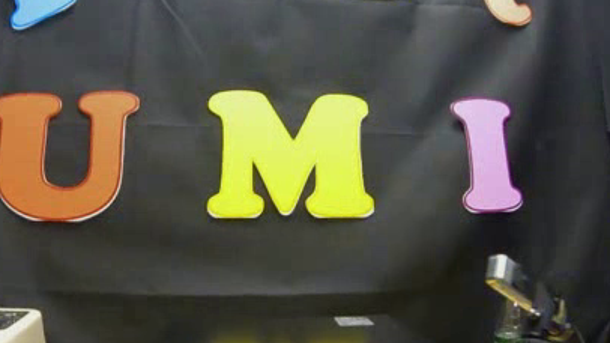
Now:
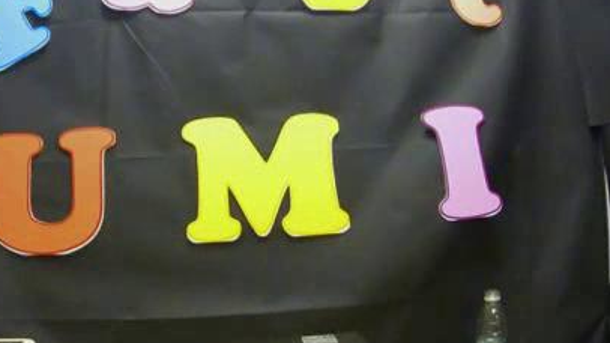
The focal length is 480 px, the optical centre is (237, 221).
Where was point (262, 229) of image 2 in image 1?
[285, 208]
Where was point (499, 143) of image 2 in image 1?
[522, 140]
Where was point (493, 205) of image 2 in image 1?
[514, 200]
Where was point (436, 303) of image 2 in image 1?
[455, 294]
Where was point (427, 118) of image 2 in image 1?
[456, 108]
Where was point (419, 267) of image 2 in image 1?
[440, 257]
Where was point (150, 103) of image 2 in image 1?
[178, 71]
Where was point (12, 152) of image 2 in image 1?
[29, 112]
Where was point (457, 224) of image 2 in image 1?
[478, 217]
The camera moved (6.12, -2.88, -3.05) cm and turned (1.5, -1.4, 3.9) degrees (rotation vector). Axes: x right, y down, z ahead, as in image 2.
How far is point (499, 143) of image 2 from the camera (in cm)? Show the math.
Same point in image 1: (522, 140)
Lens distortion: too large to triangulate
Depth by eye ≈ 94.9 cm
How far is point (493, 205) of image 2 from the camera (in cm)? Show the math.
Same point in image 1: (514, 200)
Lens distortion: too large to triangulate
Depth by eye ≈ 93.7 cm
